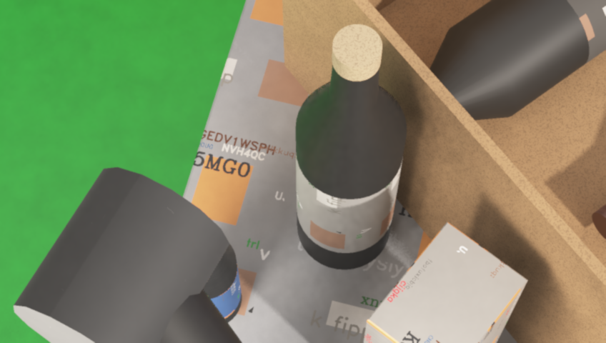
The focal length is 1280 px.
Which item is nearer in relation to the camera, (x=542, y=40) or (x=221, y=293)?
(x=221, y=293)

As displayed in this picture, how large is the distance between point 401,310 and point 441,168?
13.4 centimetres

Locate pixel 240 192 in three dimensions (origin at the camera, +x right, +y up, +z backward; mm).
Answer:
(-52, -17, -1056)

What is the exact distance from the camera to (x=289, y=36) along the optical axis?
1.044 m

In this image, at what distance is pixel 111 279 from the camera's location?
58.7 centimetres

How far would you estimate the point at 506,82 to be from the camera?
1.009 m

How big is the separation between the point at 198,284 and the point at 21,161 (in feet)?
4.824

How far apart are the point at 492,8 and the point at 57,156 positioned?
1.146 meters

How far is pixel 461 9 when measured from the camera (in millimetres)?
1121

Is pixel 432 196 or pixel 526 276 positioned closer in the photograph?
pixel 526 276

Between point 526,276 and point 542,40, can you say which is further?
point 542,40

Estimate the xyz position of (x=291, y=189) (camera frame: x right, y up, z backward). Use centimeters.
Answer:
(-0.9, -1.4, -105.7)

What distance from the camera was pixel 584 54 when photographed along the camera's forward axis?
3.411 feet

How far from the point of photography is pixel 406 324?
82.5 centimetres

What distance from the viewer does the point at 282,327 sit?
1.010 metres

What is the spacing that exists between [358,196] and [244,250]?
178 millimetres

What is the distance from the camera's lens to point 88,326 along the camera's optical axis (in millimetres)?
579
